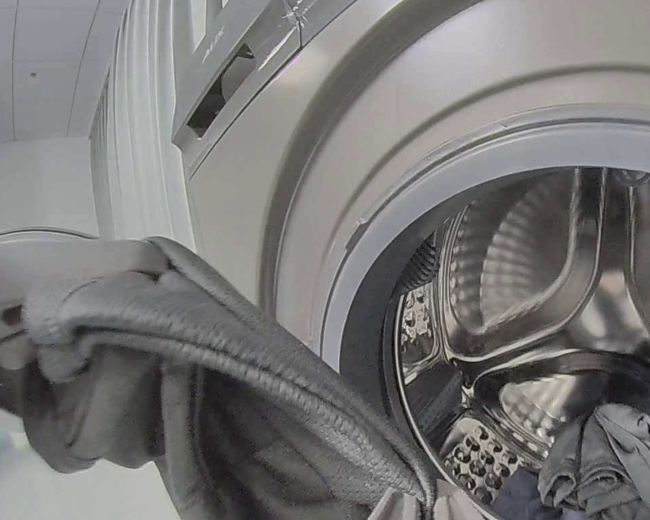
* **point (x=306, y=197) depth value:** 234mm
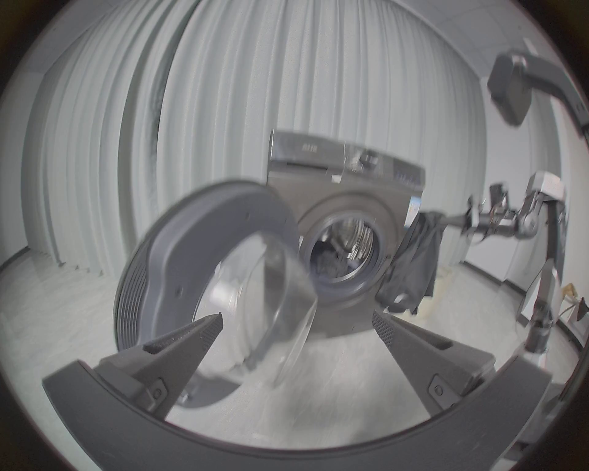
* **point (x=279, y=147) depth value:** 387mm
